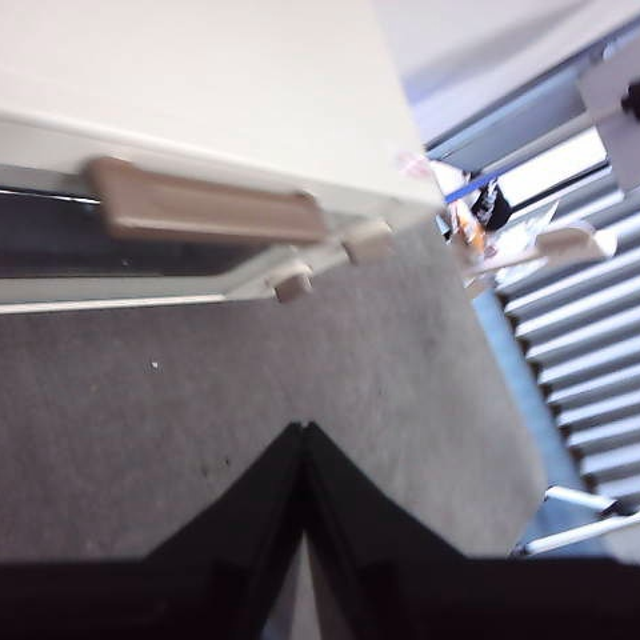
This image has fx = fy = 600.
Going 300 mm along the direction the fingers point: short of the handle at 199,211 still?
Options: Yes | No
No
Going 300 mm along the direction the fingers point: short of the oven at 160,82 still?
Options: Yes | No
No
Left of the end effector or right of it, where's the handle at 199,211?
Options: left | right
left
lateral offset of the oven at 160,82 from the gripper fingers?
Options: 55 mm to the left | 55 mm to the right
55 mm to the left
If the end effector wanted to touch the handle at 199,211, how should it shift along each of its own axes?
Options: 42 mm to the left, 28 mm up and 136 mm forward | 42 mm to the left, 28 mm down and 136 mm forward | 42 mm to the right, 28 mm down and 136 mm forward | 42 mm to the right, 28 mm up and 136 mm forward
42 mm to the left, 28 mm up and 136 mm forward
